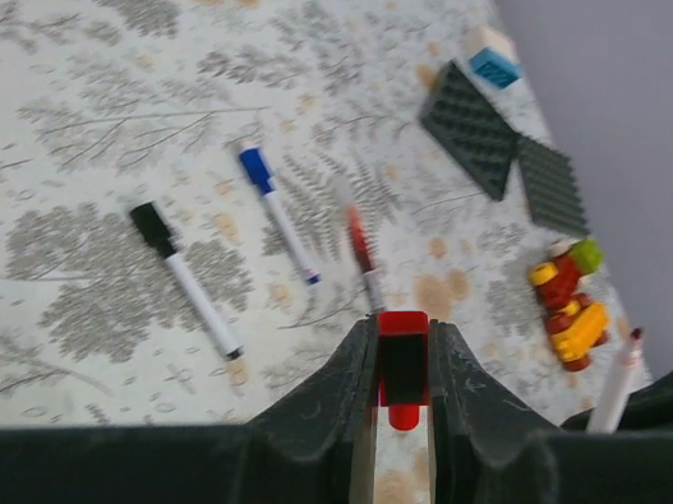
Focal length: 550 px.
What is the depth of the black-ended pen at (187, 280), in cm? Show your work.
Physical size ≈ 10.3 cm
Endpoints: (138, 207), (238, 356)
Apparent size = √((238 − 138)² + (356 − 207)²) = 179 px
Depth = focal length × physical size ÷ apparent size = 550 × 10.3 ÷ 179 = 31.6 cm
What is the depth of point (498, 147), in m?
0.64
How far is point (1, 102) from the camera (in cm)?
28.9
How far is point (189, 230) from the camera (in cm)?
34.1
